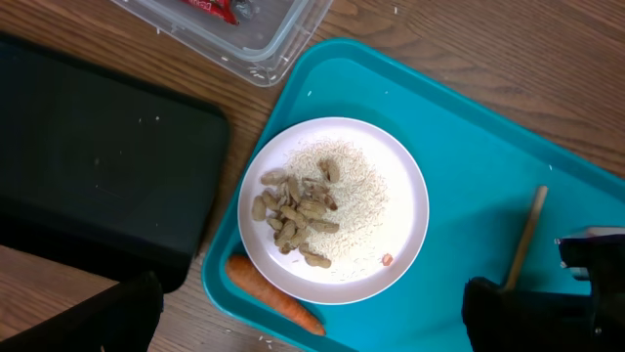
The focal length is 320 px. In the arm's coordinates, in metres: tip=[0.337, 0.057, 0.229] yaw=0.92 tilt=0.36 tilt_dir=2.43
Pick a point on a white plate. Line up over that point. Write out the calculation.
White plate: pixel (305, 282)
Where the gripper would land: (306, 191)
Offset right in the image ~ 0.000 m
Offset up in the image ~ -0.097 m
Image right, in the arm's axes = (cos(yaw), sin(yaw)) = (cos(0.92), sin(0.92)) = (0.606, 0.796)
Image up, in the arm's axes = (-sin(yaw), cos(yaw)) = (-0.796, 0.606)
Move = offset right * image right + offset up * image up = 0.000 * (0.606, 0.796) + (-0.097) * (-0.796, 0.606) = (0.077, -0.059) m
Target = tip + move = (0.337, 0.057) + (0.077, -0.059) = (0.414, -0.002) m
Distance to move = sqrt(0.077**2 + (-0.059)**2) = 0.097 m
Lined up before moving (within 0.02 m)? 0.097 >= 0.02, so no
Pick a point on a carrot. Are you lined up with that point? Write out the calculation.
Carrot: pixel (246, 278)
Where the gripper would land: (306, 191)
Offset right in the image ~ -0.058 m
Offset up in the image ~ -0.086 m
Image right, in the arm's axes = (cos(yaw), sin(yaw)) = (cos(0.92), sin(0.92)) = (0.606, 0.796)
Image up, in the arm's axes = (-sin(yaw), cos(yaw)) = (-0.796, 0.606)
Move = offset right * image right + offset up * image up = -0.058 * (0.606, 0.796) + (-0.086) * (-0.796, 0.606) = (0.033, -0.098) m
Target = tip + move = (0.337, 0.057) + (0.033, -0.098) = (0.370, -0.041) m
Distance to move = sqrt(0.033**2 + (-0.098)**2) = 0.103 m
Lined up (within 0.02 m)? 0.103 >= 0.02, so no
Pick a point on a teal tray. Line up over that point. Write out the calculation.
Teal tray: pixel (486, 161)
Where the gripper would land: (306, 191)
Offset right in the image ~ 0.185 m
Offset up in the image ~ 0.031 m
Image right, in the arm's axes = (cos(yaw), sin(yaw)) = (cos(0.92), sin(0.92)) = (0.606, 0.796)
Image up, in the arm's axes = (-sin(yaw), cos(yaw)) = (-0.796, 0.606)
Move = offset right * image right + offset up * image up = 0.185 * (0.606, 0.796) + 0.031 * (-0.796, 0.606) = (0.087, 0.166) m
Target = tip + move = (0.337, 0.057) + (0.087, 0.166) = (0.424, 0.223) m
Distance to move = sqrt(0.087**2 + 0.166**2) = 0.187 m
Lined up before moving (within 0.02 m)? 0.187 >= 0.02, so no
